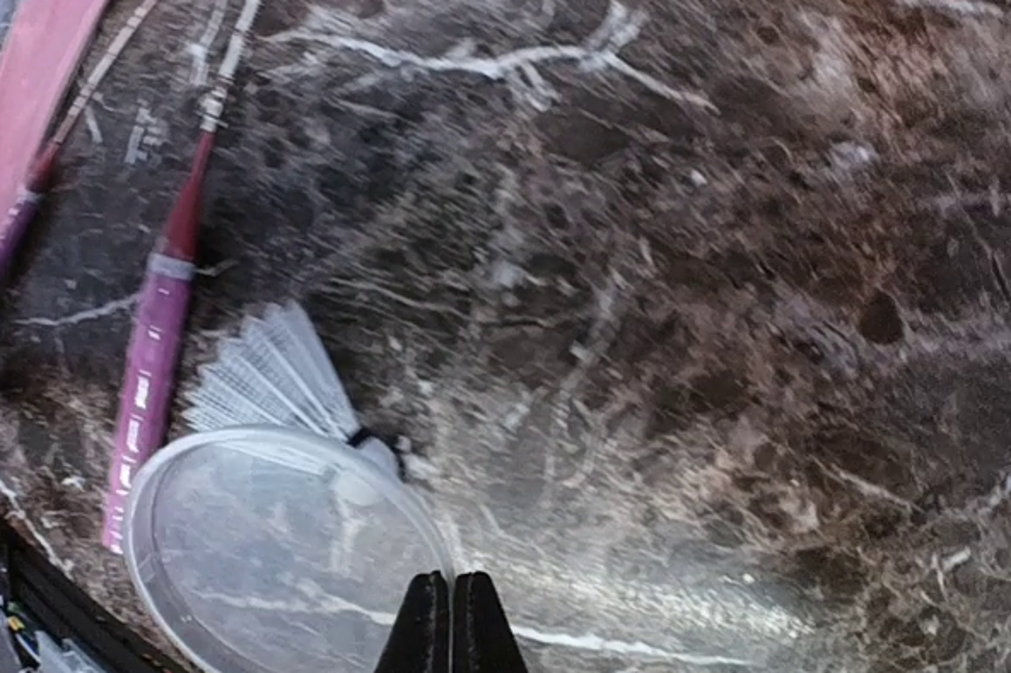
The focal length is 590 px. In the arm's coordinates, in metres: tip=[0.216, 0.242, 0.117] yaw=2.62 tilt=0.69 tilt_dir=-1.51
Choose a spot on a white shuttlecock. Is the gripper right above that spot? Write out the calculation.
White shuttlecock: at (272, 374)
Spot straight below the gripper: (583, 482)
Error right in the image ≈ -0.105 m
Error up in the image ≈ 0.038 m
Image right, in the arm's axes = (cos(yaw), sin(yaw)) = (cos(2.62), sin(2.62)) = (-0.867, 0.498)
Image up, in the arm's axes = (-sin(yaw), cos(yaw)) = (-0.498, -0.867)
Move = error right × image right + error up × image up = -0.105 × (-0.867, 0.498) + 0.038 × (-0.498, -0.867) = (0.072, -0.085) m
Target = tip + move = (0.216, 0.242) + (0.072, -0.085) = (0.288, 0.157) m
Length of the move = √(0.072² + (-0.085)²) = 0.111 m
Lined up (within 0.02 m)? 0.111 ≥ 0.02, so no
